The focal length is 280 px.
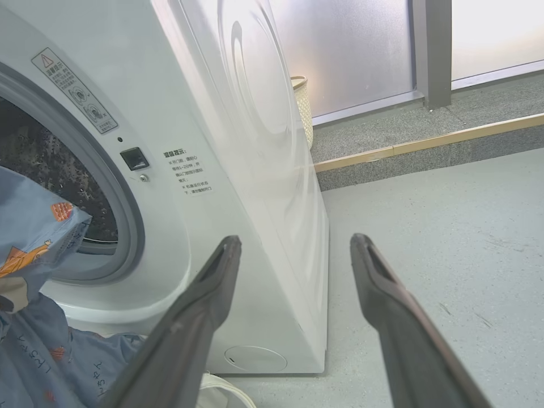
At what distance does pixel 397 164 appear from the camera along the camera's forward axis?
32.97 inches

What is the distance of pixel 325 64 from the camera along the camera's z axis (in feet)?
3.276

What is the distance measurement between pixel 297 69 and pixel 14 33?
3.021ft

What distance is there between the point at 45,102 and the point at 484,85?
1179 mm

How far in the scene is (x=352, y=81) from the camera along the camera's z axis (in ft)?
3.332

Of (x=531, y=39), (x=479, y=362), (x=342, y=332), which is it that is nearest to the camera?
(x=479, y=362)

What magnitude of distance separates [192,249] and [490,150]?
0.886m

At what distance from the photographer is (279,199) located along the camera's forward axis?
0.380m

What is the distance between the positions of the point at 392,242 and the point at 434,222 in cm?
12.0

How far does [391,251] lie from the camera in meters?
0.644

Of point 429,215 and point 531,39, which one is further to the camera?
point 531,39

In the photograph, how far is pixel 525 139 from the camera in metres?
0.735

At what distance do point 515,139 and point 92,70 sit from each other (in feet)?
3.249

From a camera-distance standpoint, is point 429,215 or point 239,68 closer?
point 239,68

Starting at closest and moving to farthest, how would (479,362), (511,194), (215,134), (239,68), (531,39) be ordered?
(215,134) < (239,68) < (479,362) < (511,194) < (531,39)

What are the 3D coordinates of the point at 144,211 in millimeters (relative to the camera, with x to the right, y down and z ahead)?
(-142, 8, 325)

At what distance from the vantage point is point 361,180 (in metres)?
0.888

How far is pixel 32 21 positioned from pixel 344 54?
964 millimetres

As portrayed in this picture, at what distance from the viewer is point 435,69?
0.861 metres

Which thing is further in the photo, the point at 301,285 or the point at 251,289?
the point at 301,285

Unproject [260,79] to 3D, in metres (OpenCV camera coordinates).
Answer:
(-0.016, -0.170, 0.380)

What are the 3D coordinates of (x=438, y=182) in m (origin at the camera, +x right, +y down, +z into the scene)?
(0.484, -0.062, 0.777)

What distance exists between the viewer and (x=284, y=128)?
47.0 centimetres
